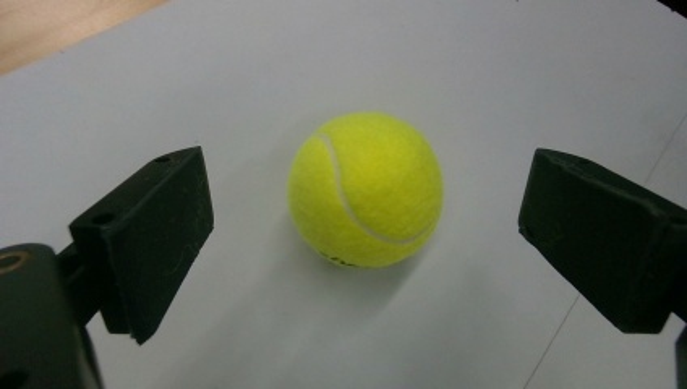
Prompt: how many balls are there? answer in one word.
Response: one

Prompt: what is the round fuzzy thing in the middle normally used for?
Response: it's normally used for playing tennis.

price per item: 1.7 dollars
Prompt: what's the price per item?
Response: 1.7 dollars

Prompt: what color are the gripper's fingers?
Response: the gripper's fingers are black.

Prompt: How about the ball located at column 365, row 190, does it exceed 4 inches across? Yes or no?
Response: No.

